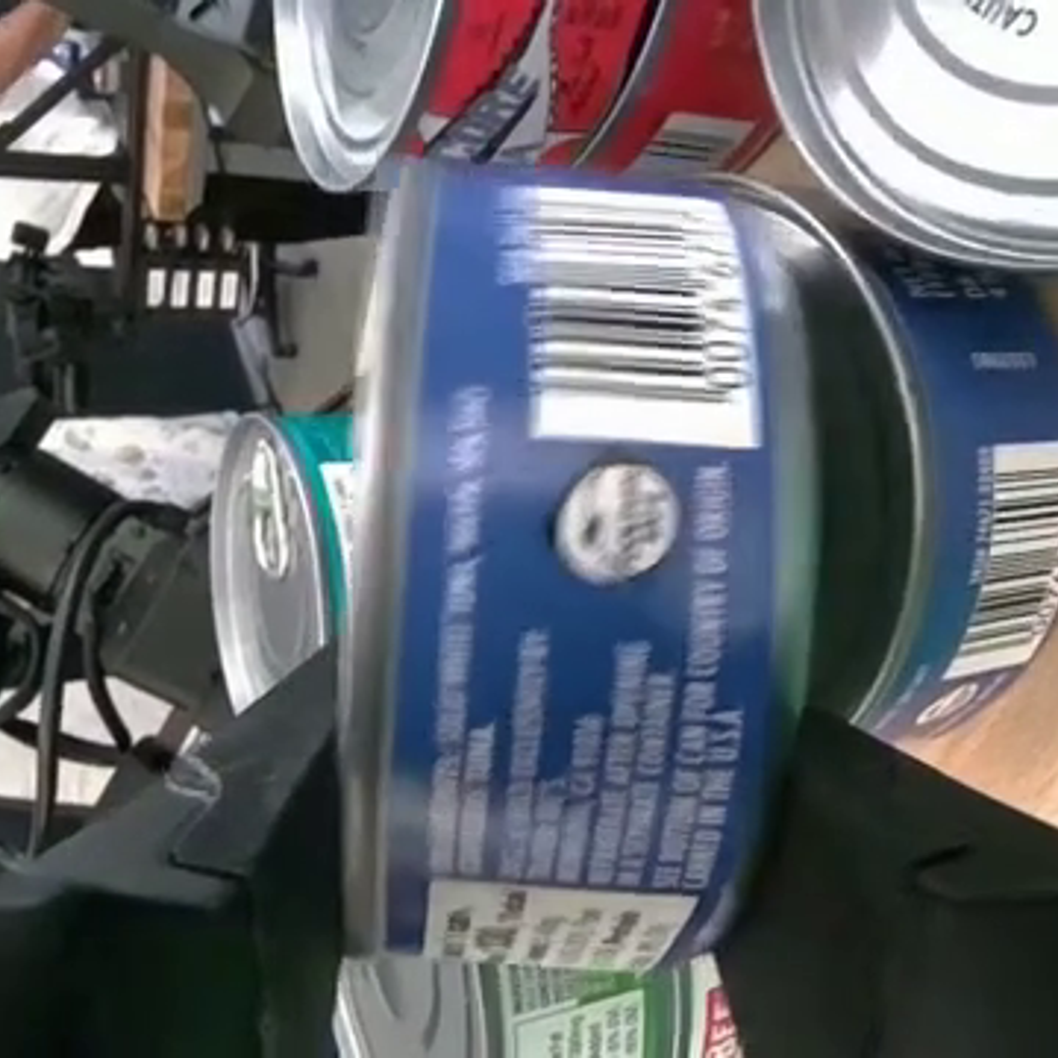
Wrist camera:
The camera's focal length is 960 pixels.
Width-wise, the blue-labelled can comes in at 3.3 cm.
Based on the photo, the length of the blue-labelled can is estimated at 6.7 cm.
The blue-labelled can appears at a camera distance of 6.8 cm.
